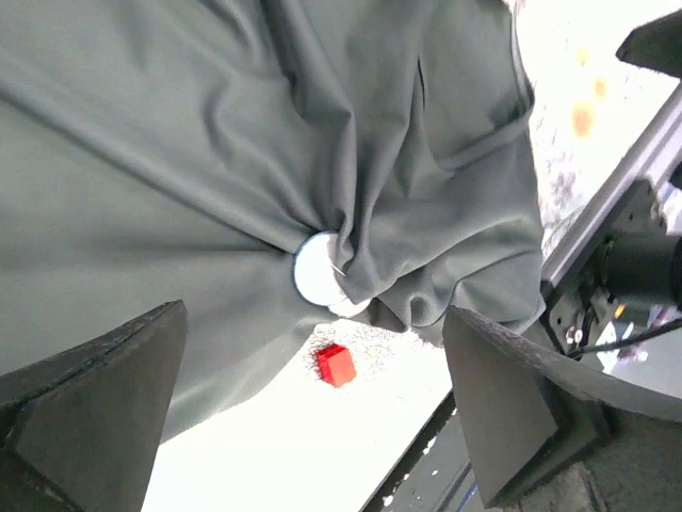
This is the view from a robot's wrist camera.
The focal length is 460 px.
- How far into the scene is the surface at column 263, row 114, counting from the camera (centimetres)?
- 25.6 centimetres
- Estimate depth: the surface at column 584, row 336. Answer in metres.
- 0.411 metres
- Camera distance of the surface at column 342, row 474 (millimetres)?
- 295 millimetres
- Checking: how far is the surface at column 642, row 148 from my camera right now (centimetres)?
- 46.9 centimetres
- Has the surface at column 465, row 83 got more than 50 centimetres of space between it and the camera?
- no
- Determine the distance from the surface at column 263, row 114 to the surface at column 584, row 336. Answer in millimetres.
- 337 millimetres
